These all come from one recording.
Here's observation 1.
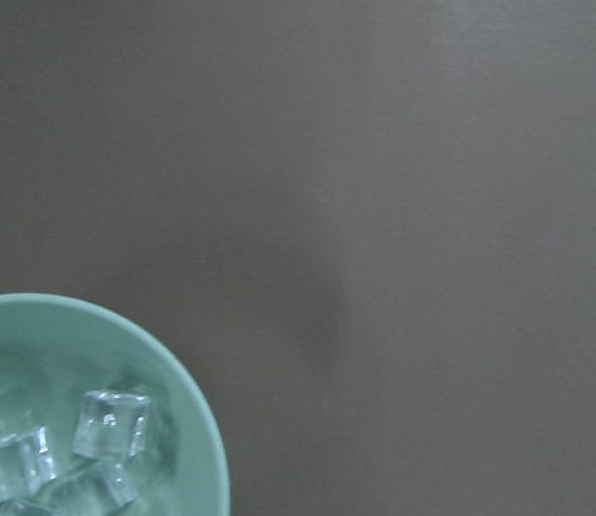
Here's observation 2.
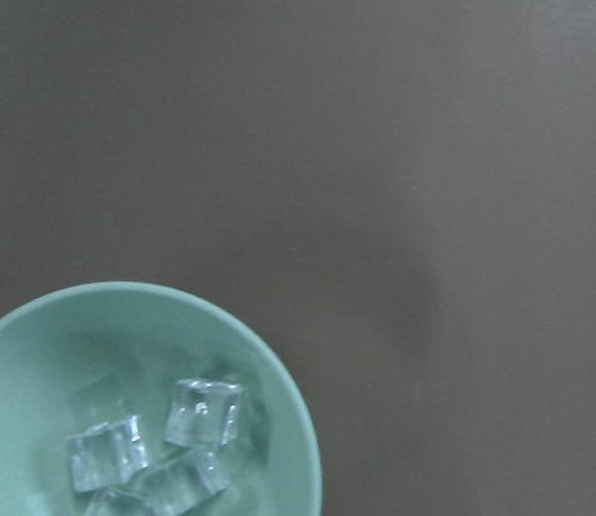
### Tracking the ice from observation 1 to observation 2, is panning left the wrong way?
yes

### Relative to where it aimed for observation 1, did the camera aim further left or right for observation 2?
left

